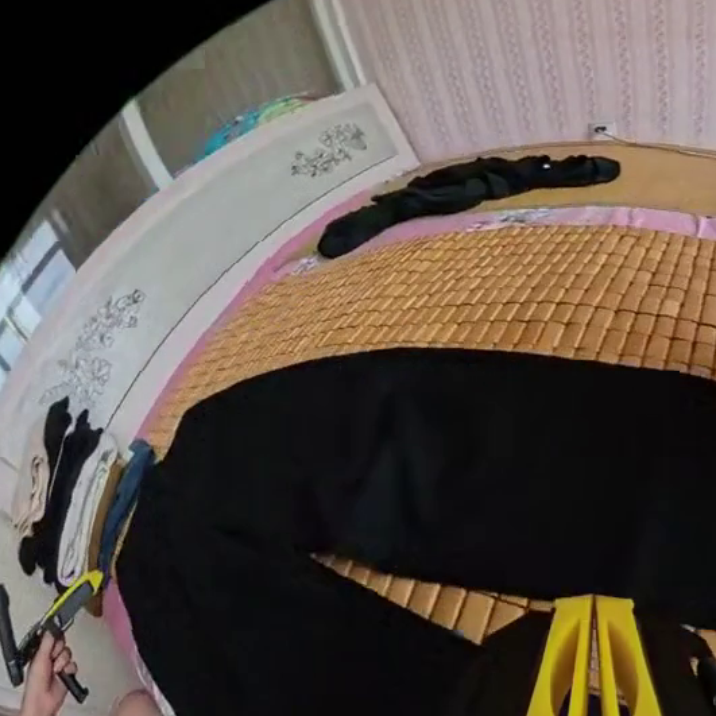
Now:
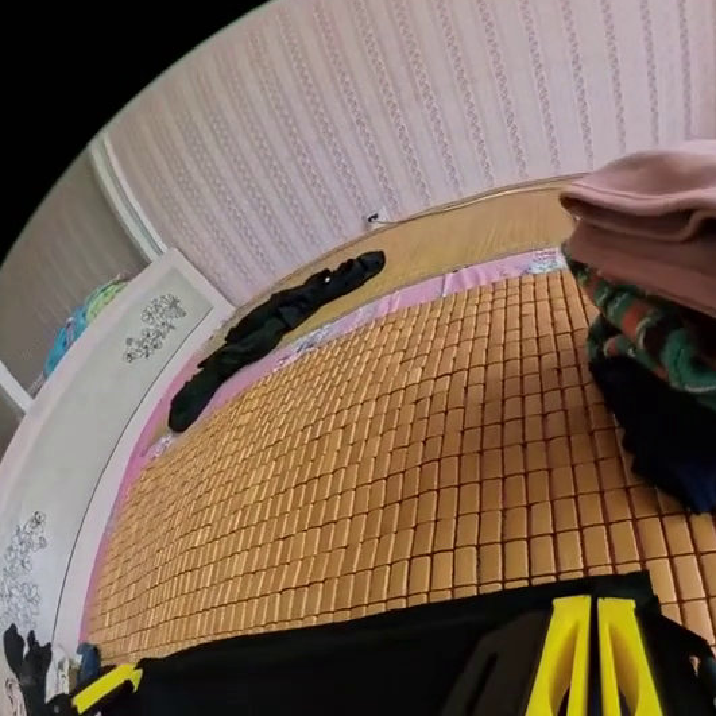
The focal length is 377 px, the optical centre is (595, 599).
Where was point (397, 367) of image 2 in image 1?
[643, 287]
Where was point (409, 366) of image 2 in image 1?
[660, 293]
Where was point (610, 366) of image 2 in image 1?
out of view
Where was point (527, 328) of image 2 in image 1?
out of view
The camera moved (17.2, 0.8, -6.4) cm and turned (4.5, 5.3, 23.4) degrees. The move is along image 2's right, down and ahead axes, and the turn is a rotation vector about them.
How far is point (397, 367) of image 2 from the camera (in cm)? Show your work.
Match in image 1: (643, 287)
Lens distortion: too large to triangulate
Depth ≈ 45.8 cm
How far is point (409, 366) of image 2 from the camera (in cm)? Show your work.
Match in image 1: (660, 293)
Lens distortion: too large to triangulate
Depth ≈ 45.5 cm
